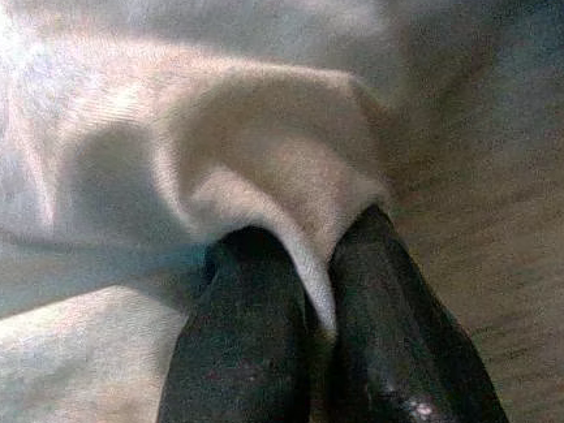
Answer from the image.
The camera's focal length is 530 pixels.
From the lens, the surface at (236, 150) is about 6.9 cm away.
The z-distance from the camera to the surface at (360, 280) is 6.7 cm.
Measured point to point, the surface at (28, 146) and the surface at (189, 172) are 2.6 cm apart.
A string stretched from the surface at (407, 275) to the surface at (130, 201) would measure 3.7 cm.
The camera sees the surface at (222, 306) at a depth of 6.5 cm.
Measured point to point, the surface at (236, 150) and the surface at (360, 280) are 2.3 cm apart.
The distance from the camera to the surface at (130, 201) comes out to 6.9 cm.
